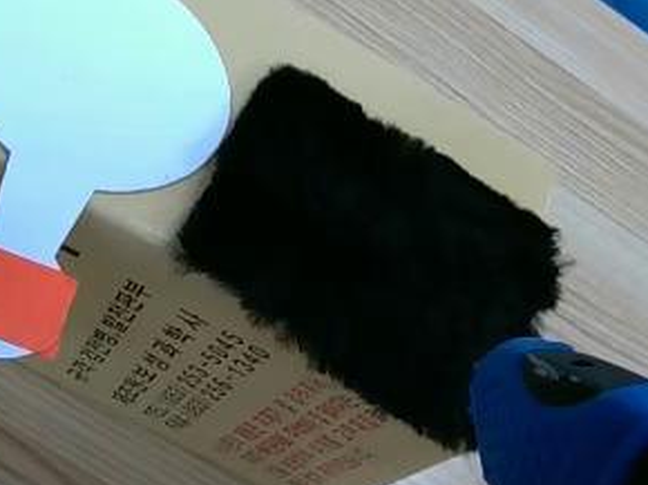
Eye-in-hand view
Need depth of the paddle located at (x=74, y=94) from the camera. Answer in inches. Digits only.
8.4
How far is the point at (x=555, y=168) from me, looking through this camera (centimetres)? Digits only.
46.2
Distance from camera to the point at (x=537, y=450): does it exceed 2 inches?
yep
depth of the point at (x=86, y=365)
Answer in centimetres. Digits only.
26.3
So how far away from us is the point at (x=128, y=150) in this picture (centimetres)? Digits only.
21.2
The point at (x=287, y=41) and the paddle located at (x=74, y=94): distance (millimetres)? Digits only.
68
